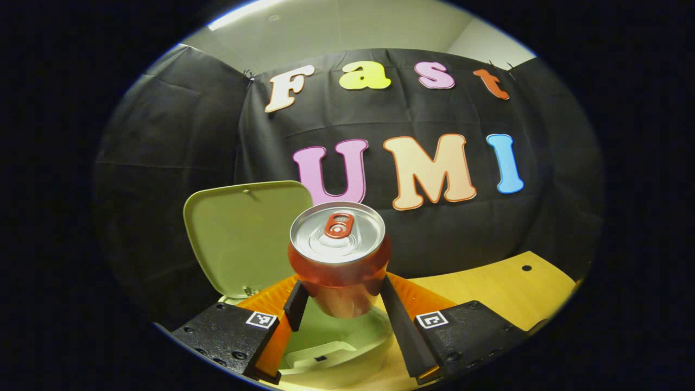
1. I want to know how far the pop can at (339, 255) is from the camera. (in m) Leave out the unit.
0.084
2. What distance is point (458, 275) from the camera at (m)? Leave out the unit.
0.500
3. Depth-wise, which is further back, point (303, 81) or point (470, 230)?
point (303, 81)
4. What's the range from the camera to point (459, 200) (m)? Leave out the unit.
0.527
5. I'm trying to figure out if point (386, 300) or point (435, 108) is closer to the camera. Which?
point (386, 300)
6. Measure the straight-line distance from point (479, 146) to the pop can at (339, 255). (in m) Leave out the unit.
0.696
